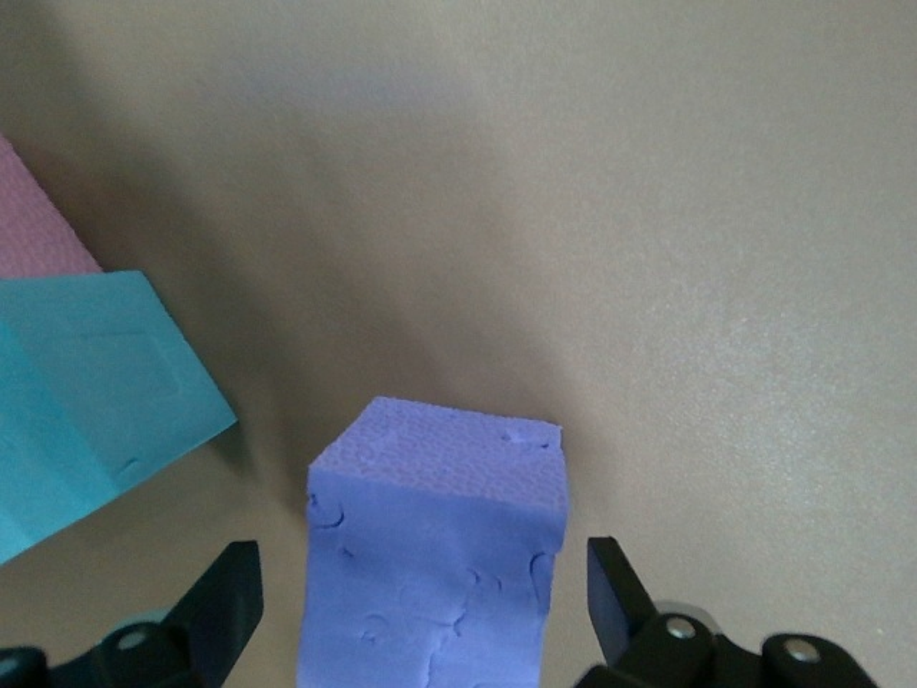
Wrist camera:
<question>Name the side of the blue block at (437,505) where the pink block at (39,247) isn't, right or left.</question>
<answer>right</answer>
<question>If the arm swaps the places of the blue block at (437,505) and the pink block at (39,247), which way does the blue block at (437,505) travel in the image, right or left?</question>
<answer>left</answer>
